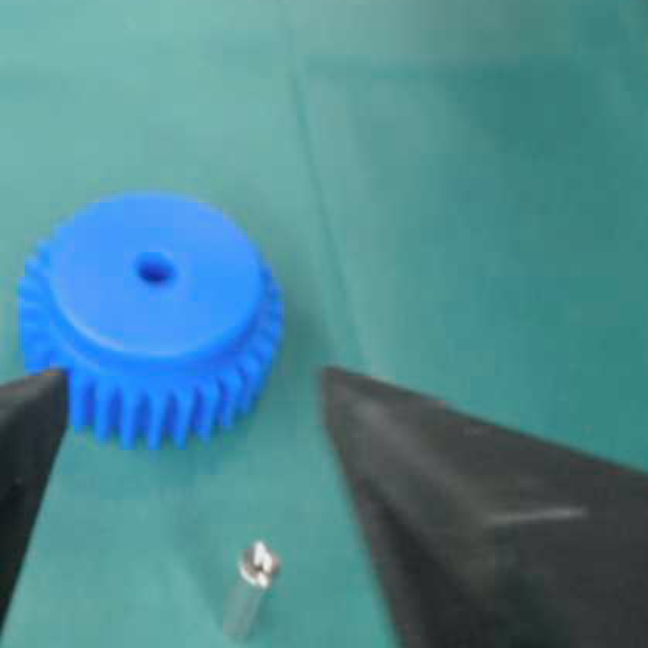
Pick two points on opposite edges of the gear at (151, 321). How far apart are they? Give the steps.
True size ≈ 8.5 cm
Edge pixels: (68, 220), (234, 421)
Size in pixels = √((234 - 68)² + (421 - 220)²) = 261 px
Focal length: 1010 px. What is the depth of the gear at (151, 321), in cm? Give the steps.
Distance = focal length · true size / size in pixels = 1010 · 8.5 / 261 = 32.9 cm
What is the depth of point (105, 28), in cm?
44.7
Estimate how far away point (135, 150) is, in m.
0.404
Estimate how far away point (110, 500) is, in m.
0.315
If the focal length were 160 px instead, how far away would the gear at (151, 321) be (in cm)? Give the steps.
Distance = focal length · true size / size in pixels = 160 · 8.5 / 261 = 5.2 cm
